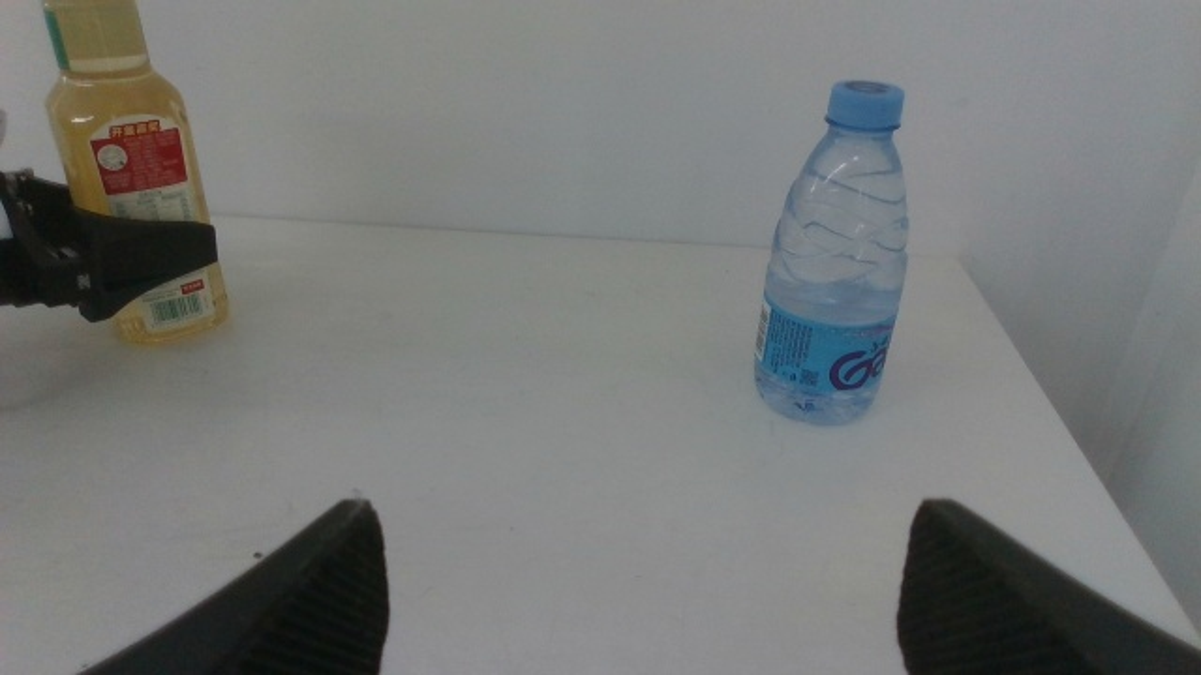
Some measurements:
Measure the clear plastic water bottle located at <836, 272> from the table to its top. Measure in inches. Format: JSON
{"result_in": 7}

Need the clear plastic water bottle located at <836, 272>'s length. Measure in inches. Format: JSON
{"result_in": 6}

